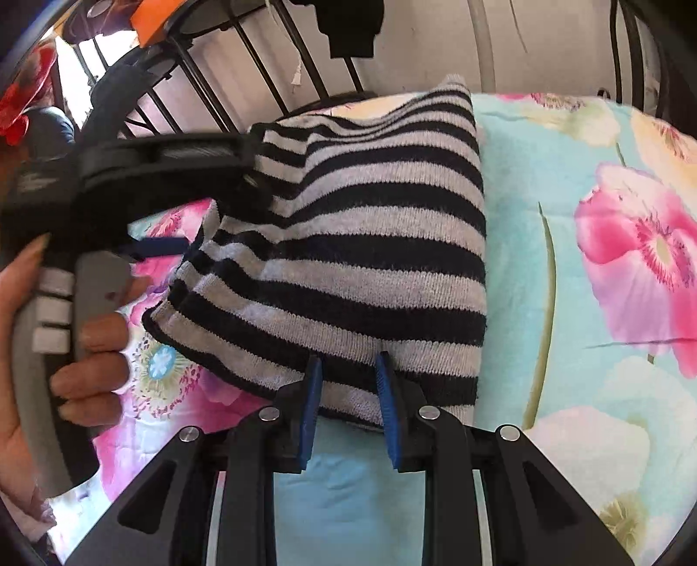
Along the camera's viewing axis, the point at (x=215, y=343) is 14.3 cm out.
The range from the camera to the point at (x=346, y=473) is 10.1 cm.
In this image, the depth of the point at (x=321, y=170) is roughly 16.6 cm.
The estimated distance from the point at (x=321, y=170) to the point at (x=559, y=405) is 19.5 cm.
